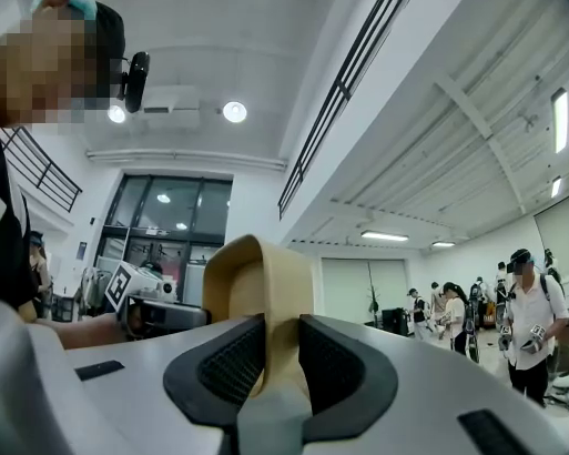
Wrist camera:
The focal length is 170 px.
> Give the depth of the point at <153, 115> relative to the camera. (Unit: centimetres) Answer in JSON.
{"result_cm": 326.5}
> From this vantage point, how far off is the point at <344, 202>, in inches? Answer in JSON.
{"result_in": 97.3}
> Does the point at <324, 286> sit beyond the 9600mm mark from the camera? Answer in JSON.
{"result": false}
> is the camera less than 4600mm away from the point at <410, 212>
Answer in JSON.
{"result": true}
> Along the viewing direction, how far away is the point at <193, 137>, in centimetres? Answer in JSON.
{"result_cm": 411.8}
